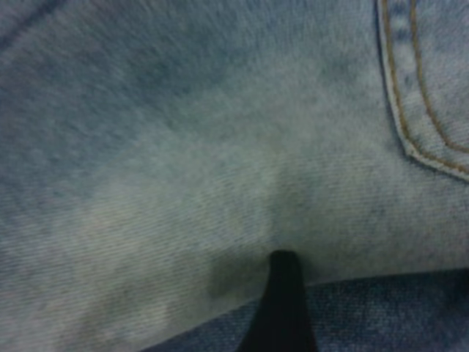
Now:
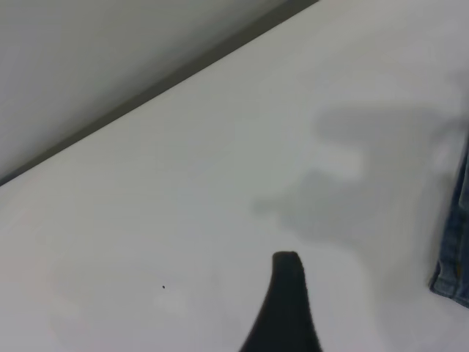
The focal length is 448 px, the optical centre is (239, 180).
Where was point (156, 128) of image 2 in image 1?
out of view
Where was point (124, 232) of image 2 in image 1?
out of view
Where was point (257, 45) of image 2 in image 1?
out of view
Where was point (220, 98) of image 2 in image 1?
out of view
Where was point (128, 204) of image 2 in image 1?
out of view
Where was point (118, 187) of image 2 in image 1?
out of view
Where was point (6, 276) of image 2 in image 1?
out of view
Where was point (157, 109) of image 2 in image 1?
out of view
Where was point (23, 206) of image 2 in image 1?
out of view
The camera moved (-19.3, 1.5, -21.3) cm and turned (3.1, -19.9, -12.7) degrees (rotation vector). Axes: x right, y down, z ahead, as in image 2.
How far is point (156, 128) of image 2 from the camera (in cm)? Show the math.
Match in image 1: out of view, so can't triangulate
Depth: about 50.2 cm
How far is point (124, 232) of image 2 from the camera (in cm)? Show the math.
Match in image 1: out of view, so can't triangulate
Depth: about 49.4 cm
